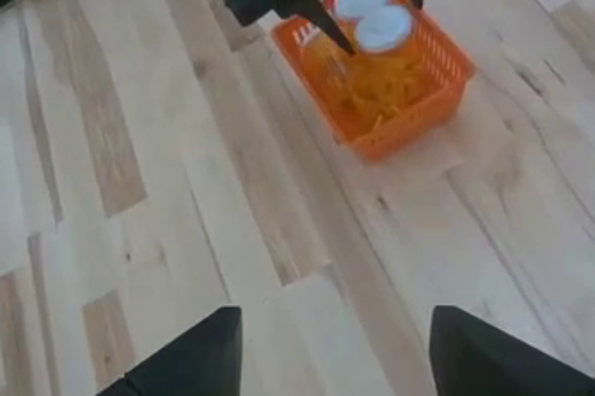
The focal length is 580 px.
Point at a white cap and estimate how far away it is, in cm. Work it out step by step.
Position in the image: (384, 27)
Edges: (358, 42), (410, 16)
Size in the image = √((410 - 358)² + (42 - 16)²) = 58 px
Real size ≈ 4.4 cm
Distance from the camera = focal length × real size / size in the image = 580 × 4.4 / 58 = 44.0 cm
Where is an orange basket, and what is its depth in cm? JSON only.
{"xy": [448, 66], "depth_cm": 45.7}
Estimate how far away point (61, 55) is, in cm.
67.3
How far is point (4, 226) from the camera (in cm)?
58.7
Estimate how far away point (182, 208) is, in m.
0.526
